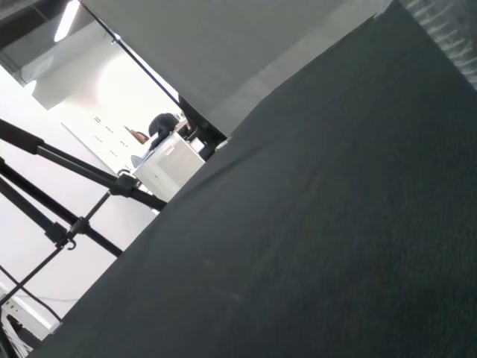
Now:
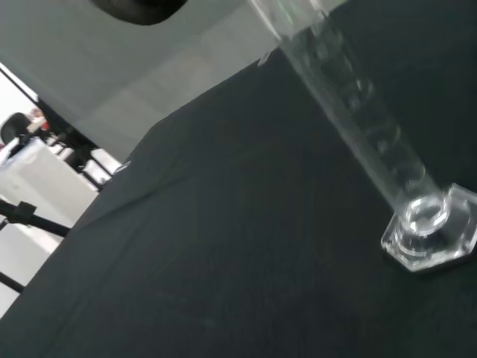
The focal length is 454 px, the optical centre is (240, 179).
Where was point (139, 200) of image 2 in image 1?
[225, 170]
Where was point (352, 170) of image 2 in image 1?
[465, 91]
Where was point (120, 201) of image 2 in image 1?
[210, 173]
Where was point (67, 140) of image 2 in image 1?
[201, 135]
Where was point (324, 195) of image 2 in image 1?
[418, 129]
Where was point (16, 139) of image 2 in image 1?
[157, 132]
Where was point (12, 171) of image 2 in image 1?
[152, 161]
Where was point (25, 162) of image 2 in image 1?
[164, 154]
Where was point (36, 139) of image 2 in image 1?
[174, 132]
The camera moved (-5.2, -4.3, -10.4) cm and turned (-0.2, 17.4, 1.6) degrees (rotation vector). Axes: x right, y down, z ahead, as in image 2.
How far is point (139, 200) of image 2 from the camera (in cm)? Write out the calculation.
Match in image 1: (225, 170)
Lens distortion: small
Corrected for the turn = (225, 170) rotated by (0.2, -17.4, -1.6) degrees = (81, 170)
Shift in x = 81 − 139 = -58 px
Pixels from centre = 81 − 240 = -159 px
Depth = (focal length × move right − pixels from centre × move ahead) / shift = (454 × (-5.2) − (-159) × (-10.4)) / (-58) = (-2360.8 − 1653.6) / (-58) = -4014.4 / (-58) = 69.2 cm
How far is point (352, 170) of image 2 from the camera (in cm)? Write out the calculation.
Match in image 1: (465, 91)
Lens distortion: small
Corrected for the turn = (465, 91) rotated by (0.2, -17.4, -1.6) degrees = (309, 94)
Shift in y = 94 − 170 = -76 px
Pixels from centre = 94 − 179 = -85 px
Depth = (focal length × move down − pixels from centre × move ahead) / shift = (454 × (-4.3) − (-85) × (-10.4)) / (-76) = (-1952.2 − 884) / (-76) = -2836.2 / (-76) = 37.3 cm
